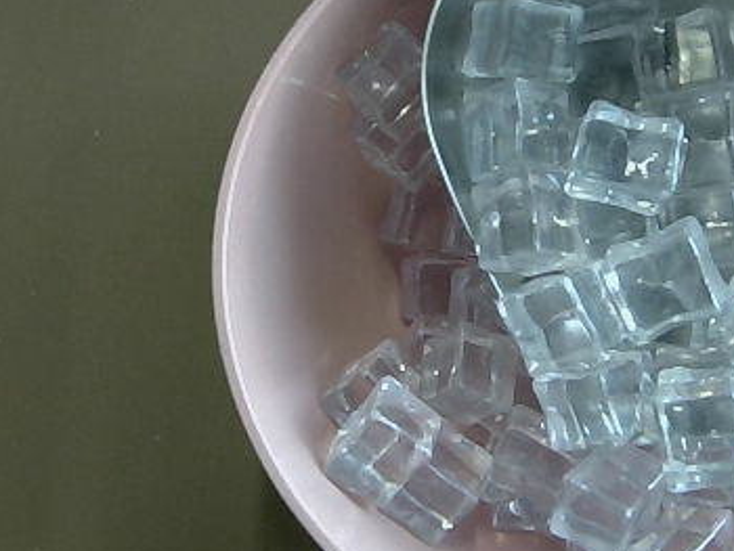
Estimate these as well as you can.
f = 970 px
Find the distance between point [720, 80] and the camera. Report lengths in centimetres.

Looks like 23.8 cm.

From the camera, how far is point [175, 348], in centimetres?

About 34.0 cm.

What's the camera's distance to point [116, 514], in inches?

The camera is 13.2 in from point [116, 514].

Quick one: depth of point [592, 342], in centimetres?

23.7 cm from the camera.

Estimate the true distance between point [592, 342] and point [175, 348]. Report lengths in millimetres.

Somewhere around 159 mm.

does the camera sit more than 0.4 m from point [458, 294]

No.

